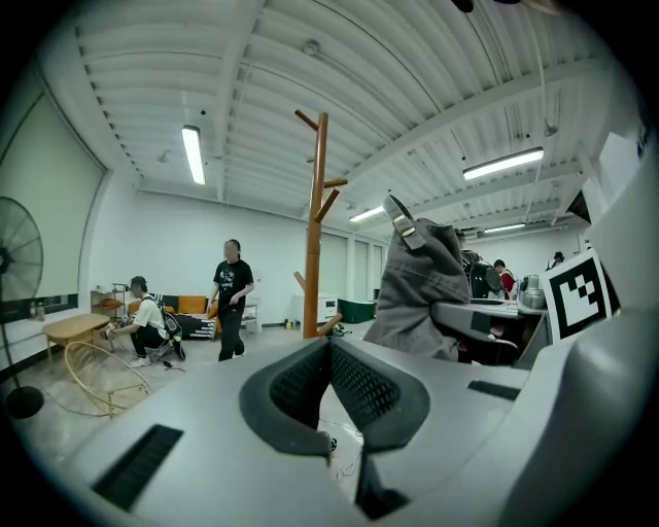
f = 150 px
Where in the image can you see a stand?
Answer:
(315,227)
